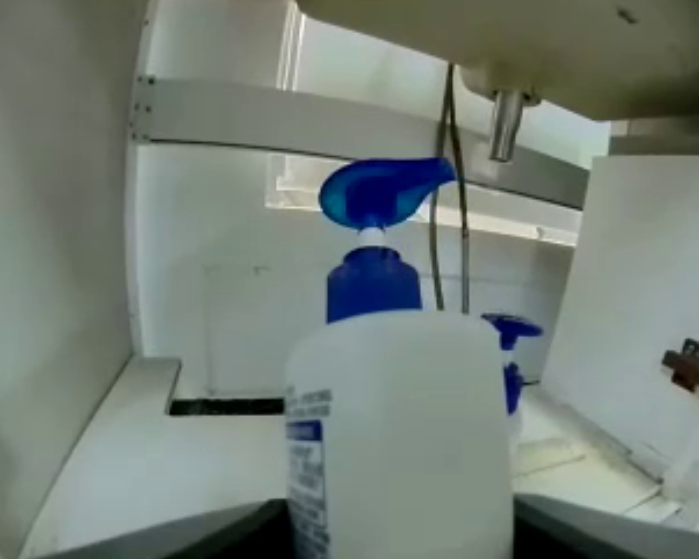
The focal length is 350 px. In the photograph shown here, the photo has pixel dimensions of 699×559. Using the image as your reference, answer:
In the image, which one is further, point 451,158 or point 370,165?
point 451,158

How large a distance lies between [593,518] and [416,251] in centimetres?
56.7

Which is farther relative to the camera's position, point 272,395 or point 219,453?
point 272,395

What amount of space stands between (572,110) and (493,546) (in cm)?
61.4

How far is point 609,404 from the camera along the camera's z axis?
345 millimetres

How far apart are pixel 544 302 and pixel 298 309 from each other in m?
0.530

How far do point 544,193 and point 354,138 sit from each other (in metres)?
0.375

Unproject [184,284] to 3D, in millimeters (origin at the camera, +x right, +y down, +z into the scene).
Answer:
(-251, 3, 518)

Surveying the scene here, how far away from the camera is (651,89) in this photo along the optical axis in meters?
0.314

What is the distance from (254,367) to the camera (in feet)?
1.892

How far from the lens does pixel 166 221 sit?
48.9cm

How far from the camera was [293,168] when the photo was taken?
2.064 feet

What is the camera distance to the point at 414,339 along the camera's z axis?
65 mm

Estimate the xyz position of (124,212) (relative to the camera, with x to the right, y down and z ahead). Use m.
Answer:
(-0.287, -0.091, 0.419)

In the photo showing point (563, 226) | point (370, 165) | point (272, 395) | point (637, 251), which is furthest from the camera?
point (563, 226)

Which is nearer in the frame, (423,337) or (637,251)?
(423,337)

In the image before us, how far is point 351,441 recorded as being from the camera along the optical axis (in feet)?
0.200

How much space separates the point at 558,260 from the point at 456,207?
0.939 feet

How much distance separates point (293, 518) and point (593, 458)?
1.242ft

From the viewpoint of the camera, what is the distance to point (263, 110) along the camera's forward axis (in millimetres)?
466

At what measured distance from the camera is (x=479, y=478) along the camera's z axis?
58 millimetres

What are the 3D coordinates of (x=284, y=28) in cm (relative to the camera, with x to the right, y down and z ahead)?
(-10.0, -37.0, 47.2)

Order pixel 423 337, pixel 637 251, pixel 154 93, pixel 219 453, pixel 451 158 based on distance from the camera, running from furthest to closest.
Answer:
pixel 451 158, pixel 154 93, pixel 637 251, pixel 219 453, pixel 423 337
